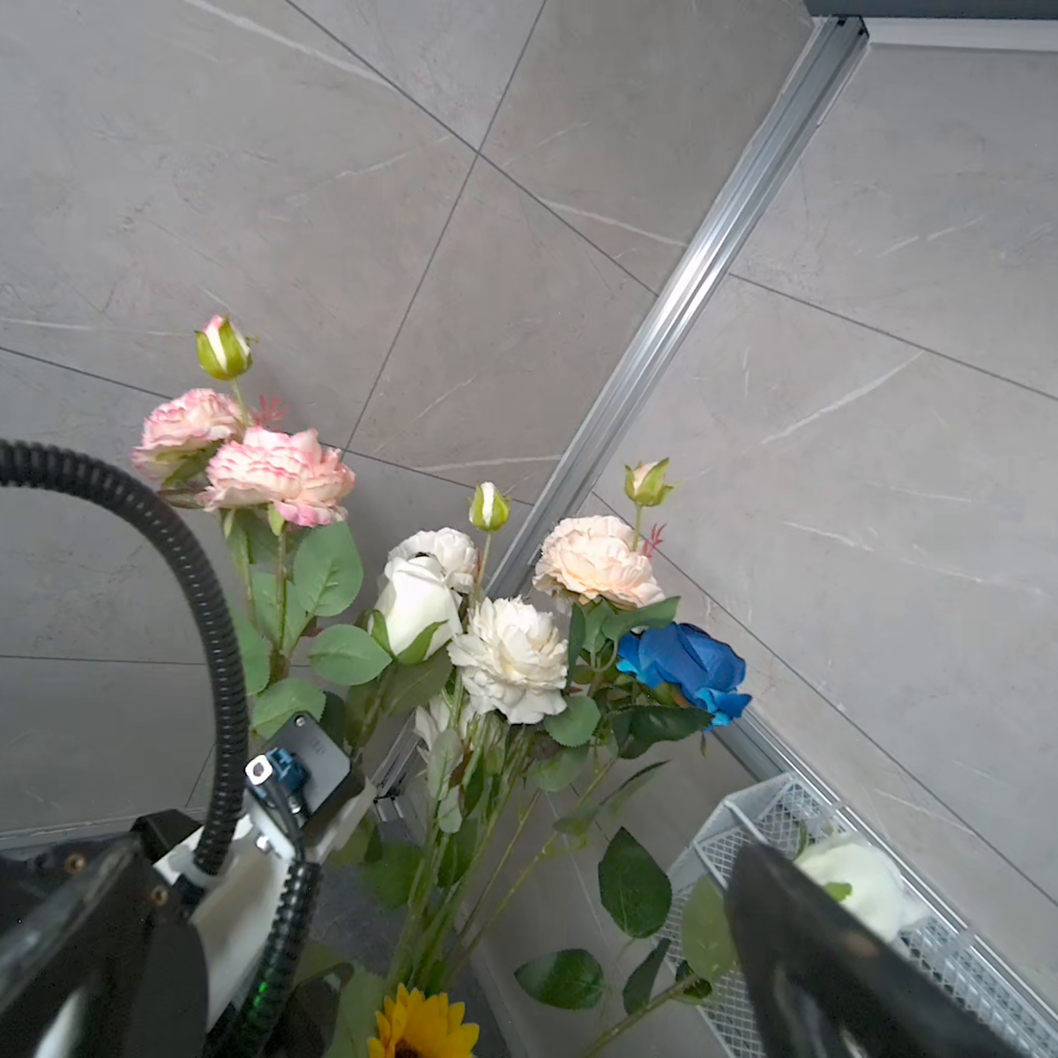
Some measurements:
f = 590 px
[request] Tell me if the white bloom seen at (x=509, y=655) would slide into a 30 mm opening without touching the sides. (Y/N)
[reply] N
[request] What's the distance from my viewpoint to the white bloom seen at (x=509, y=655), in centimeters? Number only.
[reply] 32.2
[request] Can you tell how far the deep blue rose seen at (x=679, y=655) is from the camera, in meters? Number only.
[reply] 0.339
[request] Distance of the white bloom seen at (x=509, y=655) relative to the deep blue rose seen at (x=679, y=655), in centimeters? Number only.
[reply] 10.1
